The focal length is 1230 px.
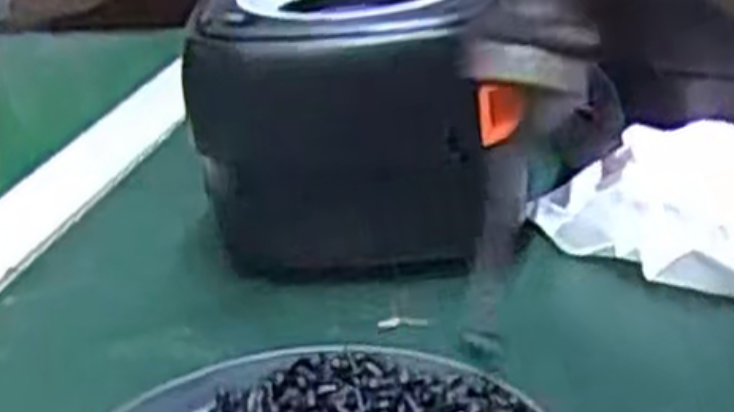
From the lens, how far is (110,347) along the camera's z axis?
14.87 inches

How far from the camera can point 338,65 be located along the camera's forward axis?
0.369 m

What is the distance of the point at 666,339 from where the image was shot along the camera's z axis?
35.8 cm

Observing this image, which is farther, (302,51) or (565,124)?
(565,124)

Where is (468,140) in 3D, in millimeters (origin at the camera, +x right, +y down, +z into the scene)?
(33, -21, 399)

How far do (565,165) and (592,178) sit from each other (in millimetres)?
17

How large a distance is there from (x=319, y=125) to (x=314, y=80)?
1.9cm

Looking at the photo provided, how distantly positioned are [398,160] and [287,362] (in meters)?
0.109

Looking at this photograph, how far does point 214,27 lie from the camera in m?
0.375

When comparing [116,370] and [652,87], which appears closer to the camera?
[116,370]

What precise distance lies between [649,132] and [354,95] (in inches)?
4.59

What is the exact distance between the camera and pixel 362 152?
397 millimetres

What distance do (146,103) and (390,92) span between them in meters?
0.254

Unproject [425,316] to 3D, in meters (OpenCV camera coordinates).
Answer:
(0.018, 0.034, 0.378)

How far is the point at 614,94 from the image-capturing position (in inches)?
16.06

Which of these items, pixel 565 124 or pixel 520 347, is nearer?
pixel 520 347

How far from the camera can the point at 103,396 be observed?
361 mm

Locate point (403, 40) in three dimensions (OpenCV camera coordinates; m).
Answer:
(0.011, -0.049, 0.368)

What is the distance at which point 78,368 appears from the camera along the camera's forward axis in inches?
14.64

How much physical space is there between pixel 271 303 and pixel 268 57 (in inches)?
3.01

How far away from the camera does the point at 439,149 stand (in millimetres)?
399
